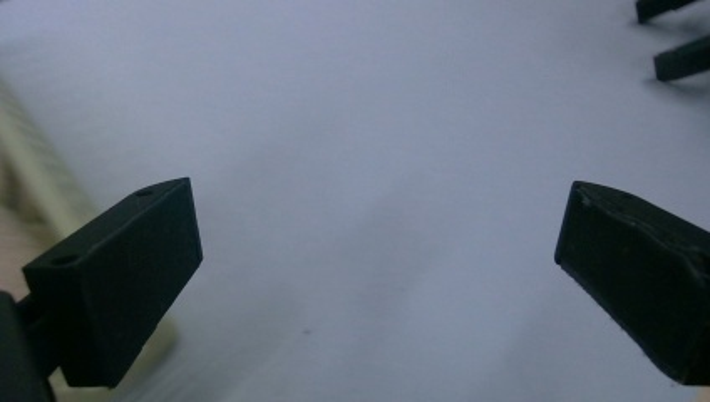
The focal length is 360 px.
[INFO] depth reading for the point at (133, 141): 22.5 cm
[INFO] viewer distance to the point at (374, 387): 16.2 cm
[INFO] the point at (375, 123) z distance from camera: 24.0 cm
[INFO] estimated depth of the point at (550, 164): 22.7 cm
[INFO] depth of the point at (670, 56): 25.1 cm
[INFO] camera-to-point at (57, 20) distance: 28.0 cm
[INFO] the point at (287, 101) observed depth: 24.7 cm
